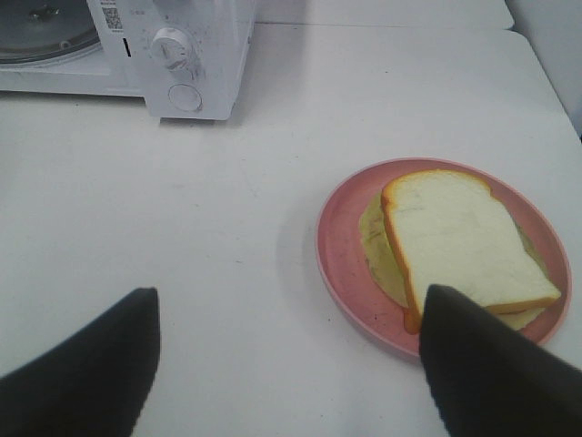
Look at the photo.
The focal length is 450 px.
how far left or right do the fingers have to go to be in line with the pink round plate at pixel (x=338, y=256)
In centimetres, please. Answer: 4.9 centimetres to the right
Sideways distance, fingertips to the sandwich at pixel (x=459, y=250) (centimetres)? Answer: 13.8 centimetres to the right
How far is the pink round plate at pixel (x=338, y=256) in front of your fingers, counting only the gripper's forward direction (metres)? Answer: 0.263 metres
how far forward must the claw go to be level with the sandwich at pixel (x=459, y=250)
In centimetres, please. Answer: 22.0 centimetres
